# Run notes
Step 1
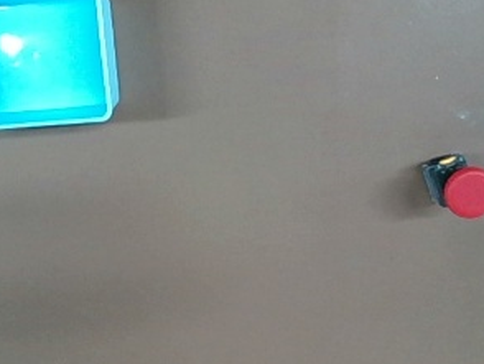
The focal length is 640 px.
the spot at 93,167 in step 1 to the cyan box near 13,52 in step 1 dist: 11.8 cm
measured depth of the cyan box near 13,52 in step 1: 53.0 cm
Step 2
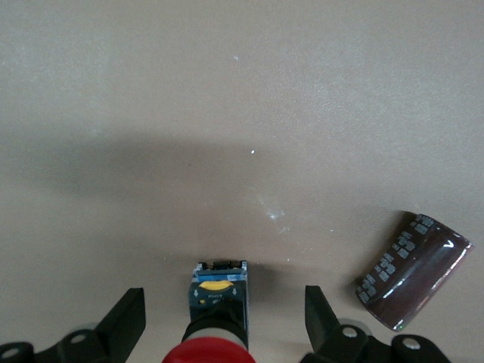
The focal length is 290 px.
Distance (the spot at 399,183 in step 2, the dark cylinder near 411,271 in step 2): 4.9 cm
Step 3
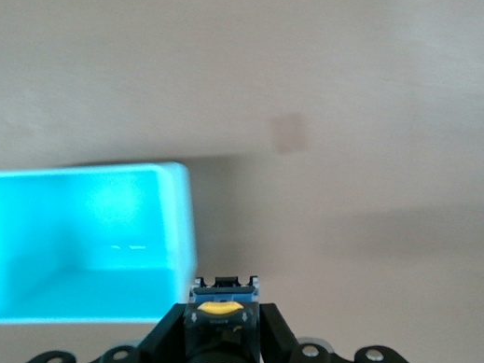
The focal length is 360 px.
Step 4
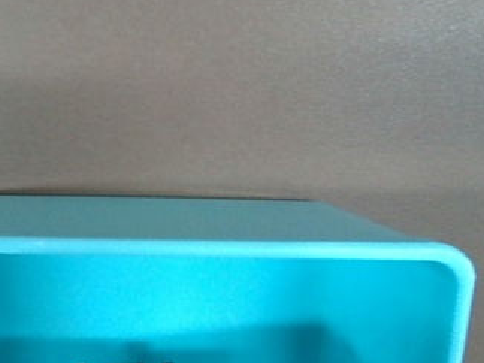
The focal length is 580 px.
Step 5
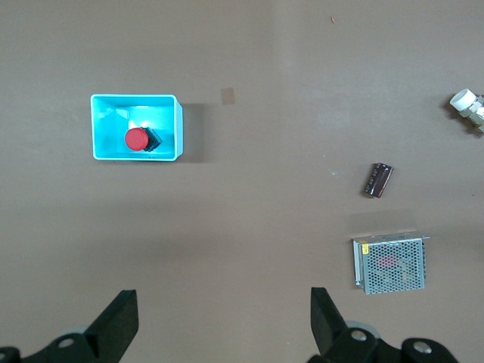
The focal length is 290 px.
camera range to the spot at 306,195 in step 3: 29.0 cm
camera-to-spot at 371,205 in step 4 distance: 18.4 cm
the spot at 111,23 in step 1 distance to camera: 51.7 cm
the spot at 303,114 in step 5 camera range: 54.2 cm
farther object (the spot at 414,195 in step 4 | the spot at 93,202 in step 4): The spot at 414,195 in step 4
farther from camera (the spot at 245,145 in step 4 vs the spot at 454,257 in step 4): The spot at 245,145 in step 4
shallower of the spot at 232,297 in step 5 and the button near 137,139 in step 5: The button near 137,139 in step 5
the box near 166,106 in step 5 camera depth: 54.6 cm
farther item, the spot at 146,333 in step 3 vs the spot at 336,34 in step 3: The spot at 146,333 in step 3
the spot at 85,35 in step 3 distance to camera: 28.3 cm
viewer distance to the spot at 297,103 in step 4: 17.6 cm
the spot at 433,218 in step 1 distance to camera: 55.8 cm
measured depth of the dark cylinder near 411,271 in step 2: 15.5 cm
